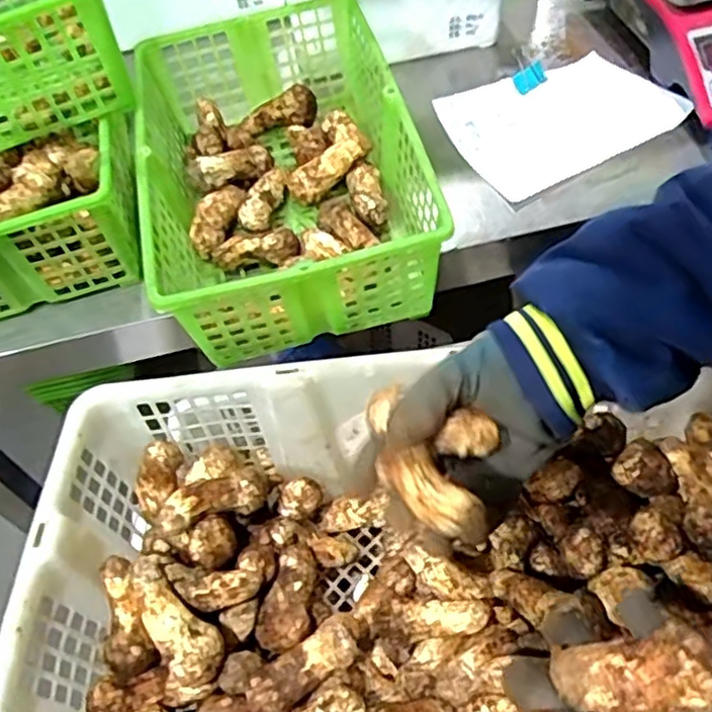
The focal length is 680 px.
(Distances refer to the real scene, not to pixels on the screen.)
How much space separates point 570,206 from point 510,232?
0.193 ft

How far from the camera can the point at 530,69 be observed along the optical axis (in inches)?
27.68

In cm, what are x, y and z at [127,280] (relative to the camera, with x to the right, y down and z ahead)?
(-19.9, -6.6, 59.5)

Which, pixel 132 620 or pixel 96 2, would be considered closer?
pixel 132 620

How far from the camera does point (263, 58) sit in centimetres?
68.4

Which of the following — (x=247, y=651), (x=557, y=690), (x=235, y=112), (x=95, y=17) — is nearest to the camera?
(x=557, y=690)

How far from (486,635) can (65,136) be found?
1.742ft

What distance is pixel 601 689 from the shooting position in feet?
0.939

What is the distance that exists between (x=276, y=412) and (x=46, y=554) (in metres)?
0.172

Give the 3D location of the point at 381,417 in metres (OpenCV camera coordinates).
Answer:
(0.015, 0.036, 0.393)

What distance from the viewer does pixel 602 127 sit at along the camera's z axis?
25.85 inches

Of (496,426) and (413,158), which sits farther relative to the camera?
(413,158)

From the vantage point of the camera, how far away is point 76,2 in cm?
48.5

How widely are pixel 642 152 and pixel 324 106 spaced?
0.320m

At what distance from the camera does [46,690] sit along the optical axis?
40.5 cm

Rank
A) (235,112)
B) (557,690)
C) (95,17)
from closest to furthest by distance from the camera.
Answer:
(557,690) → (95,17) → (235,112)

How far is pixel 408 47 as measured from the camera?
74.4 centimetres

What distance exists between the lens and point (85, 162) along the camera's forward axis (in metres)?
0.524

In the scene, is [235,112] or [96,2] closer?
[96,2]

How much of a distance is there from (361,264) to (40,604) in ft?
0.965

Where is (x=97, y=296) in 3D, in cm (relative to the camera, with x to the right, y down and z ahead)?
(-22.7, -5.2, 59.8)

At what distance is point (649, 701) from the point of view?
27.7cm

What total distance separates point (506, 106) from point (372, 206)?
0.693ft
